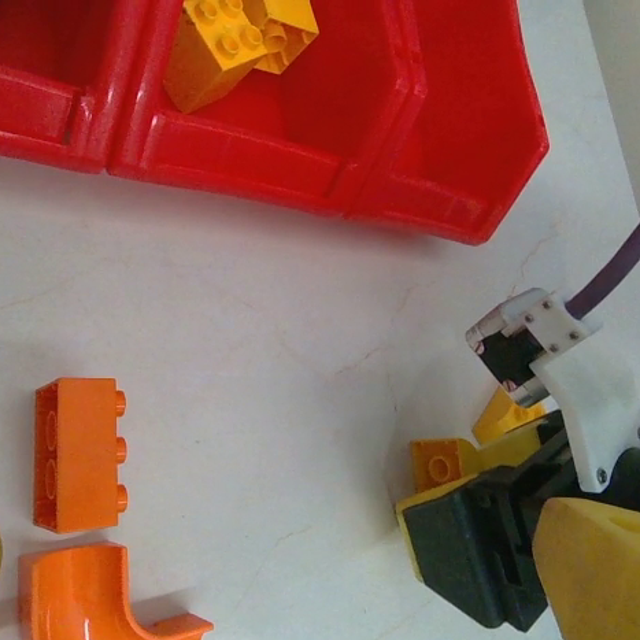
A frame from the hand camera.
Someone wants to drag the curved orange lego at (x=74, y=613) to the block at (x=285, y=21). Do they drag it right or left in the picture?

right

Does the curved orange lego at (x=74, y=613) need to move down or up in the image so that it reaches the block at (x=285, y=21)?

up

